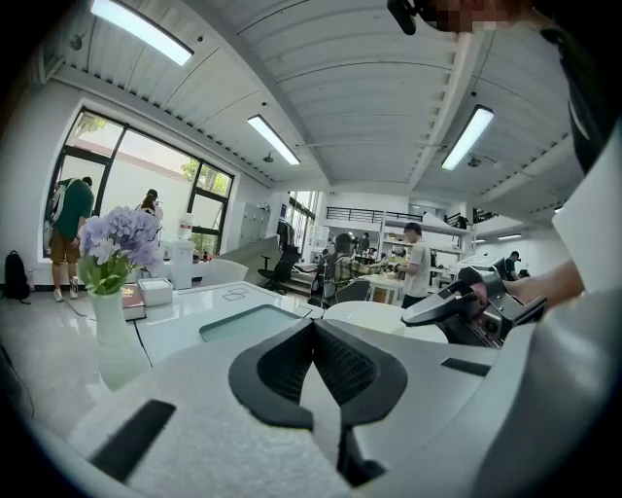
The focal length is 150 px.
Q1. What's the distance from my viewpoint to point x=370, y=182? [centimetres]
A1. around 327.4 centimetres

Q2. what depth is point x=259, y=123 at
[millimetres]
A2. around 1479 millimetres

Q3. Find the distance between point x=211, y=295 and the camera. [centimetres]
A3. around 62.8 centimetres

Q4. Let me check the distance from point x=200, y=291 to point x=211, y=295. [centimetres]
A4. around 7.2 centimetres

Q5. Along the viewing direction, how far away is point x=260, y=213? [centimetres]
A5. around 358.0 centimetres

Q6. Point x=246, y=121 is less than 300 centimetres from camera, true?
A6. yes

